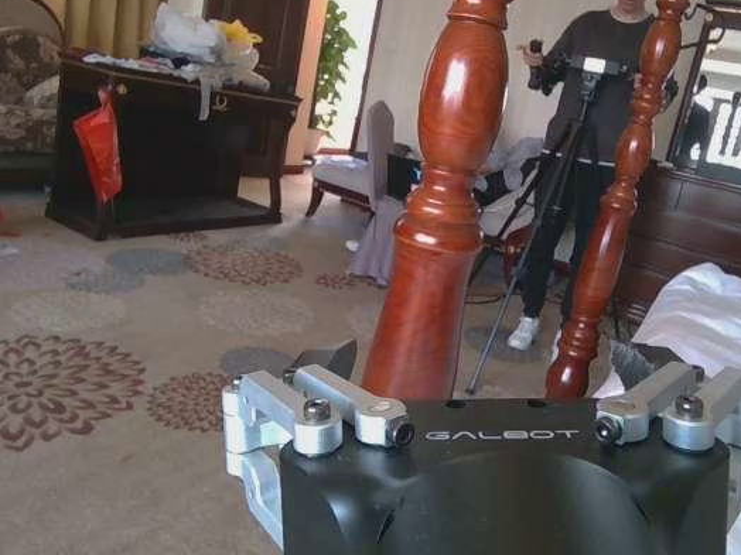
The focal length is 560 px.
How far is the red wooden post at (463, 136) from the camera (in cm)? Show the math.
Real span ≈ 7.1 cm
Edges: (417, 128), (492, 142)
Apparent span = √((492 − 417)² + (142 − 128)²) = 76 px
Depth = focal length × real span ÷ apparent span = 560 × 7.1 ÷ 76 = 52.3 cm
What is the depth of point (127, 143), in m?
2.906
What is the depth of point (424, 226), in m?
0.525
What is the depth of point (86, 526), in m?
1.095
